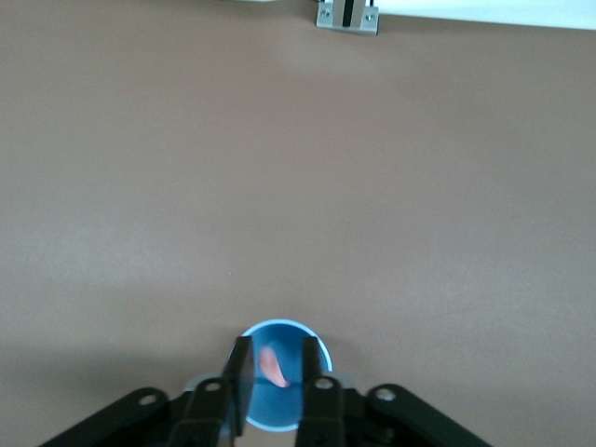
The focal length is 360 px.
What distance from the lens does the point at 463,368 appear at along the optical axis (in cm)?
36.2

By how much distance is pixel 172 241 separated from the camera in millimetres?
398

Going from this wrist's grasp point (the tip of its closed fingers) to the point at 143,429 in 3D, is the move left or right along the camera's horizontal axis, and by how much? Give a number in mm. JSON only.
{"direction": "left", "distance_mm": 34}

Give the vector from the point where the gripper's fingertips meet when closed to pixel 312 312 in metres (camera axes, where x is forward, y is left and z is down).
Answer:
(0.213, -0.023, 0.032)

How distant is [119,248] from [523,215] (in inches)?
17.83

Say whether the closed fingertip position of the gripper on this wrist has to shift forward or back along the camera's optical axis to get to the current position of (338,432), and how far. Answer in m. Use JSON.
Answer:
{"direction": "back", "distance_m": 0.076}

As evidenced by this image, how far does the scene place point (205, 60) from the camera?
46.0 cm

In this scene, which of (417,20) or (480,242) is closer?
(480,242)

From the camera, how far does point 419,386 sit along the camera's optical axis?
0.356 meters

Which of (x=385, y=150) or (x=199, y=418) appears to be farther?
(x=385, y=150)

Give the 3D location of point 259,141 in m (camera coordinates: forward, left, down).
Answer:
(0.429, 0.049, -0.100)

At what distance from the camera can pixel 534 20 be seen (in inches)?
18.43

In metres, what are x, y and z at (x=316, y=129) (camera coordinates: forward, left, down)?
(0.431, -0.019, -0.114)

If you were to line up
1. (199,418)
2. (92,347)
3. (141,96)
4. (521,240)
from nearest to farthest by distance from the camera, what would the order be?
(199,418) < (92,347) < (521,240) < (141,96)

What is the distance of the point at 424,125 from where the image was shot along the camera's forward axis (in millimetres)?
432

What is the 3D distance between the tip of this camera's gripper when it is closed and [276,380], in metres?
0.186

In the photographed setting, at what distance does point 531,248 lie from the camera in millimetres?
392

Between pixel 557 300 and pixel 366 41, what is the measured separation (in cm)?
37.8

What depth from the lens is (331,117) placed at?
43.5cm

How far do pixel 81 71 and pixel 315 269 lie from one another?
1.289ft

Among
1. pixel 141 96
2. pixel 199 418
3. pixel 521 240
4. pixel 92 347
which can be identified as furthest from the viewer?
pixel 141 96

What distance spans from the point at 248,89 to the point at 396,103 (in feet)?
0.602

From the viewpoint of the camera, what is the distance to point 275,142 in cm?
42.8

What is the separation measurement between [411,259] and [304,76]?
10.18 inches

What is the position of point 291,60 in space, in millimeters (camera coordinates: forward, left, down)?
(458, 11, -210)

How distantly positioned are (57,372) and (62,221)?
16.2 cm

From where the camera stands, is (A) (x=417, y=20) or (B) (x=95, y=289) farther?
(A) (x=417, y=20)
